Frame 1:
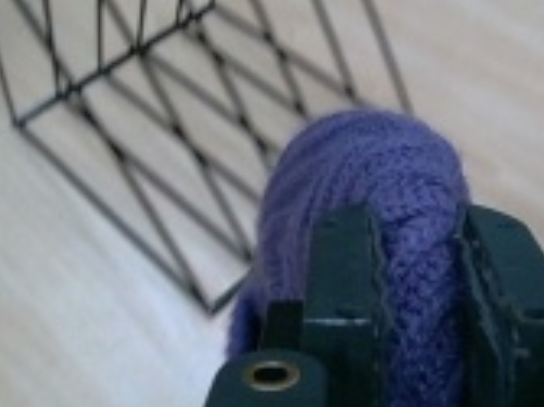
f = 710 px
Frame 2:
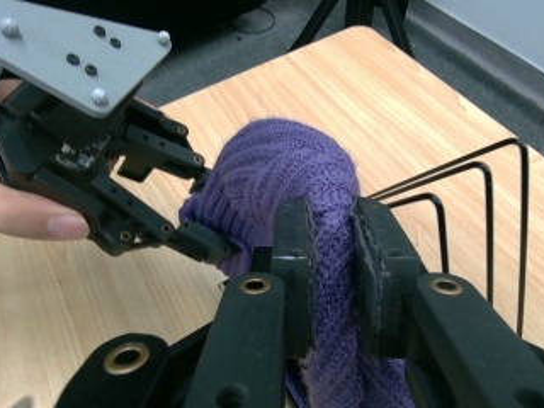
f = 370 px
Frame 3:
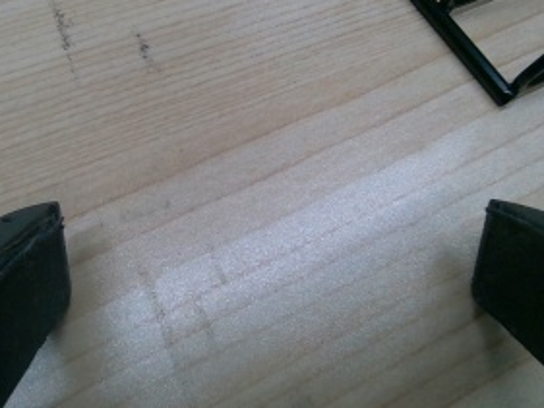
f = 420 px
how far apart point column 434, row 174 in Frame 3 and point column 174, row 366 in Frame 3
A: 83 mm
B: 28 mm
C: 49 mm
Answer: A: 83 mm
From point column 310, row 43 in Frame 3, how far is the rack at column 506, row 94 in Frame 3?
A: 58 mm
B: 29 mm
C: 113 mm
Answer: A: 58 mm
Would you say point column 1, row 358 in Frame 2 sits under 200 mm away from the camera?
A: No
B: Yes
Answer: A: No
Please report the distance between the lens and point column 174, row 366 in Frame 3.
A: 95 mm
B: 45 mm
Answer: A: 95 mm
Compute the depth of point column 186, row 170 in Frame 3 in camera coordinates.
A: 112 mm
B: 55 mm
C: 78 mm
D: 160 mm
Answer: A: 112 mm
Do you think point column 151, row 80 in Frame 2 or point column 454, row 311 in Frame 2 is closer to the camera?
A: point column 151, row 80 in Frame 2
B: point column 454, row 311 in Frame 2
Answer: B: point column 454, row 311 in Frame 2
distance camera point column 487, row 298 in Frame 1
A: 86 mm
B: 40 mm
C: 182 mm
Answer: A: 86 mm
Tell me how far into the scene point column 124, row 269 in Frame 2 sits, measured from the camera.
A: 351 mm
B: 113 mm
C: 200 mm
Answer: A: 351 mm
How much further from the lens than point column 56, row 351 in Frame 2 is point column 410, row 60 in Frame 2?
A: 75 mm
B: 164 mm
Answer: B: 164 mm
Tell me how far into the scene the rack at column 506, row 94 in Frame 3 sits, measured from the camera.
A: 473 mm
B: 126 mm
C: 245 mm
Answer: B: 126 mm
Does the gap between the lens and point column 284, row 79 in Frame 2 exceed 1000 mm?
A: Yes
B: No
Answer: B: No
